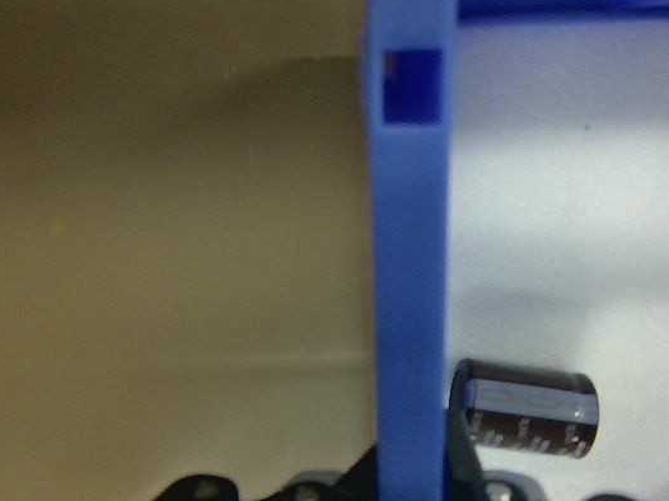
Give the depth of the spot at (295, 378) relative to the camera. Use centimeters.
~29.7 centimeters
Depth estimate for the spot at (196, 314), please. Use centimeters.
~29.0 centimeters
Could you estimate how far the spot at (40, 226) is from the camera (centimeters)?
~28.1 centimeters
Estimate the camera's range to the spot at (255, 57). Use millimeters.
~252 millimeters
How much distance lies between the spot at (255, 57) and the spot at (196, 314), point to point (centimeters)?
~12.3 centimeters
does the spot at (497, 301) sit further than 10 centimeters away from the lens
yes
